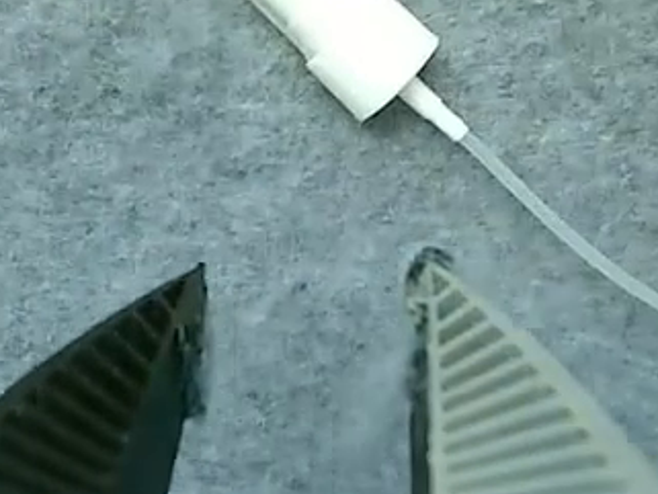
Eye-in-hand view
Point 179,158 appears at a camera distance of 0.20 m.
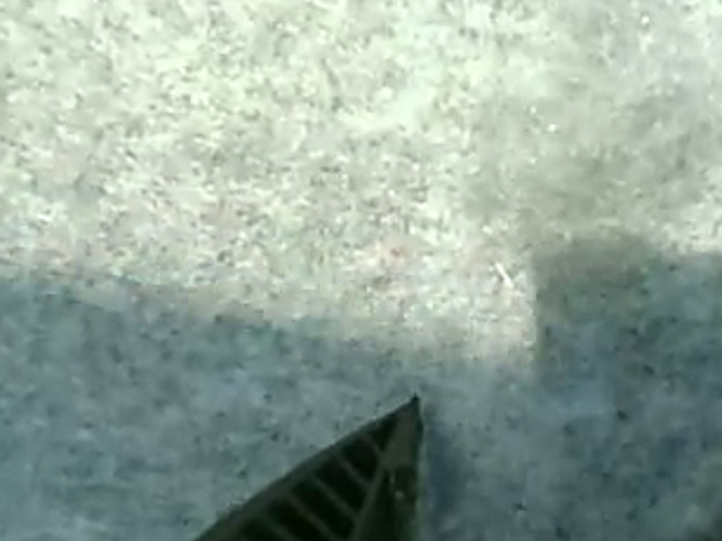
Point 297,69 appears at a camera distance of 0.12 m.
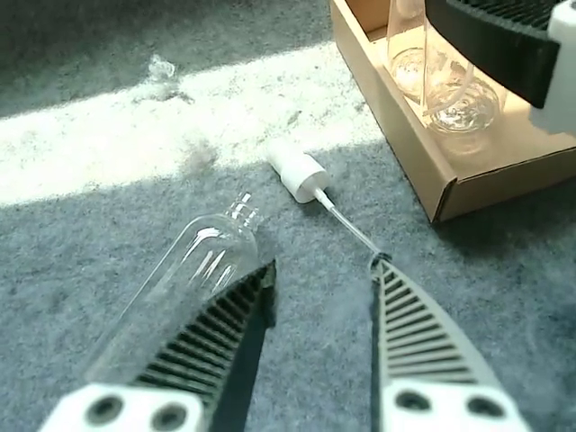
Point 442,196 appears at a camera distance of 0.19 m.
